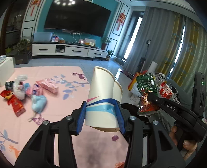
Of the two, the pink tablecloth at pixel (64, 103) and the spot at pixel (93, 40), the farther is the spot at pixel (93, 40).
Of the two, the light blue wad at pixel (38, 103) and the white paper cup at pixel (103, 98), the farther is the light blue wad.
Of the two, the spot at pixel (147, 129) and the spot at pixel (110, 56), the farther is the spot at pixel (110, 56).
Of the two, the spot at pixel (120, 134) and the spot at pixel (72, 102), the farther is the spot at pixel (72, 102).
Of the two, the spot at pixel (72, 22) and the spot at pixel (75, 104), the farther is the spot at pixel (72, 22).
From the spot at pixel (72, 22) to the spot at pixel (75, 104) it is 204.9 centimeters.
